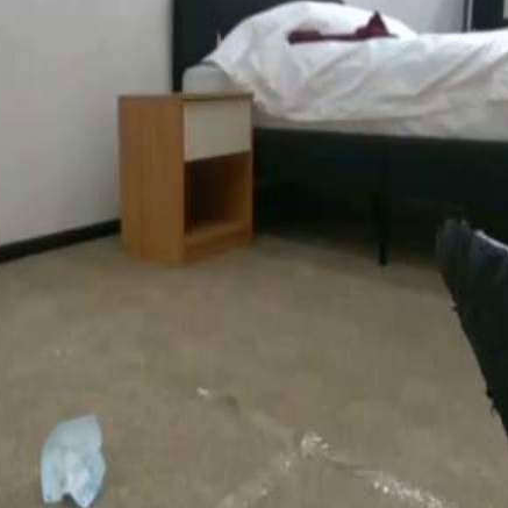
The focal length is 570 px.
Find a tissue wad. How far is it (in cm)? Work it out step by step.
Position in the image: (74, 462)
Endpoints: (40, 462), (105, 462)
Apparent span = 105 − 40 = 65 px
Real span ≈ 10.3 cm
Depth = focal length × real span ÷ apparent span = 570 × 10.3 ÷ 65 = 90.3 cm
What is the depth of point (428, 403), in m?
1.119
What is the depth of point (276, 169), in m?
2.192
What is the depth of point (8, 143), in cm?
202.8
